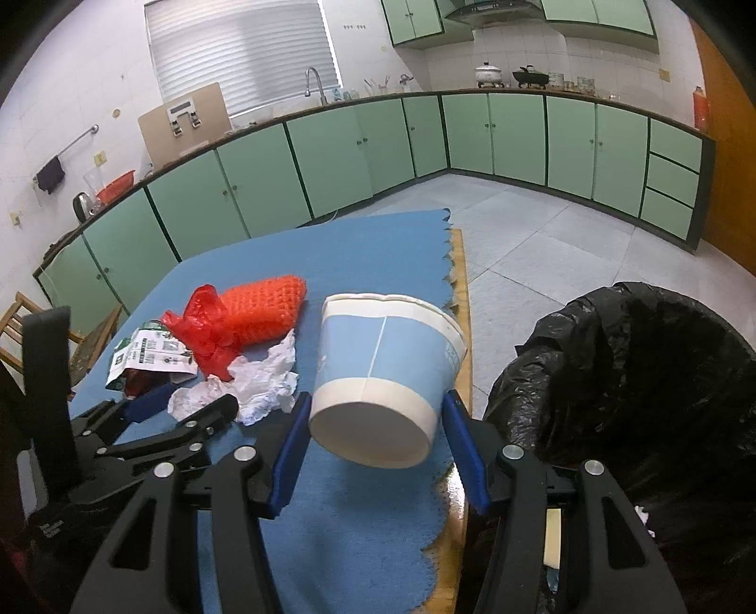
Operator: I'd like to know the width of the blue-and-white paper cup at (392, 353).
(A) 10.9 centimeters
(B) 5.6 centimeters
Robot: B
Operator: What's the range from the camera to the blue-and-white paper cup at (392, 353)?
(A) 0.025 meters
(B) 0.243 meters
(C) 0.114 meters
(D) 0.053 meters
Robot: C
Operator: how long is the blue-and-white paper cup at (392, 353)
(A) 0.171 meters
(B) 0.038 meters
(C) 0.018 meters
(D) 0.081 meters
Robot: D
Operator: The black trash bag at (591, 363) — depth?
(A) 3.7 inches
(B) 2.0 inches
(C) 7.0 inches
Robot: C
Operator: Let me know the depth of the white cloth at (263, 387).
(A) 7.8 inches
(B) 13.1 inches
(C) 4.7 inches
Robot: A
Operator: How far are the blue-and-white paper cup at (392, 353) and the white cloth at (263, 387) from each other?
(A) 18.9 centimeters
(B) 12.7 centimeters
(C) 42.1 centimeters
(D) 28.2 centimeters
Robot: B
